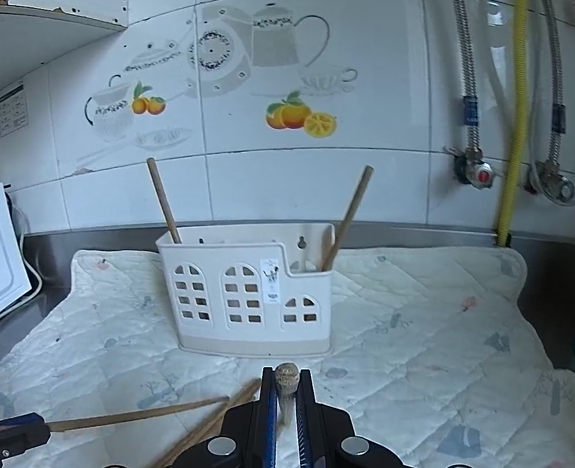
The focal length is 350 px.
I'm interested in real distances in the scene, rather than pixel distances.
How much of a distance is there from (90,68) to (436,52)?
0.557m

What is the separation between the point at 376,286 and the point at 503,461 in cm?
30.9

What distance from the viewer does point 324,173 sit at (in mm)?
501

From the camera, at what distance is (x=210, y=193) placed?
0.542 metres

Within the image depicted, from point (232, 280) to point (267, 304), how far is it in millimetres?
46

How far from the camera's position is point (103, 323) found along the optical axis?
1.547 feet

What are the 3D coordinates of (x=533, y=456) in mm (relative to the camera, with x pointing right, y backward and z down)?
(227, -206, 187)

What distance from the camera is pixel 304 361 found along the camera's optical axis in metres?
0.380

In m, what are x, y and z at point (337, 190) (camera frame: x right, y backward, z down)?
(0.073, -0.505, -0.064)

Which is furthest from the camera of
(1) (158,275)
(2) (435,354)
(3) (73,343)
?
(1) (158,275)

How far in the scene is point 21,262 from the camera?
56.9cm

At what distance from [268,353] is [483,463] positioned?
26.6 cm

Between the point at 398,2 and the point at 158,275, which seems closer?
the point at 398,2

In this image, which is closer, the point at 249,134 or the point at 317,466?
the point at 317,466

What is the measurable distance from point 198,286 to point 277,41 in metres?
0.356

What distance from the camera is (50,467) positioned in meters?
0.219

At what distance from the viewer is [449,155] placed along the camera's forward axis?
1.493ft

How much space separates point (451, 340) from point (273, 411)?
382mm

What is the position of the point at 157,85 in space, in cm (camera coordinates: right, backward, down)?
(-20.4, -49.8, -24.5)

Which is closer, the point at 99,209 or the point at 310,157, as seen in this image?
the point at 310,157

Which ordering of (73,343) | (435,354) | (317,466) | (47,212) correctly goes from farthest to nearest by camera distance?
1. (47,212)
2. (73,343)
3. (435,354)
4. (317,466)

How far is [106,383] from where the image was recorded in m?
0.343

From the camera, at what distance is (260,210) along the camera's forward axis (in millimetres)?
536
